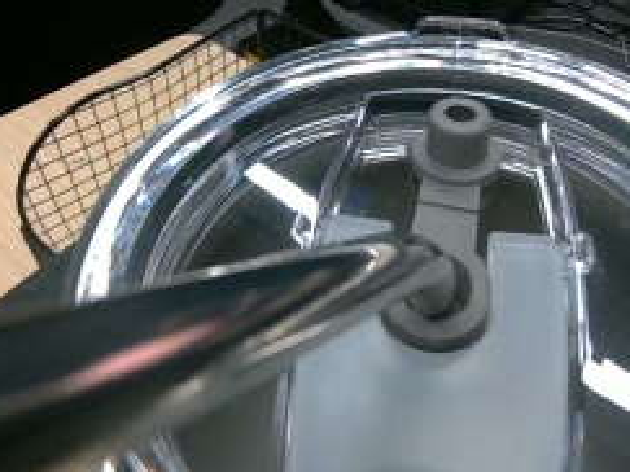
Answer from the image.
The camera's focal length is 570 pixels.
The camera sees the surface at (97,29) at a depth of 53.0 in.
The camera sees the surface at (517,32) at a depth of 68.8 in.
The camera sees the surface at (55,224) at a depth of 19.0 in.
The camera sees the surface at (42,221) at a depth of 19.1 in.
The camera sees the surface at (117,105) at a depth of 22.9 in.
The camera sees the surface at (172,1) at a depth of 57.9 in.
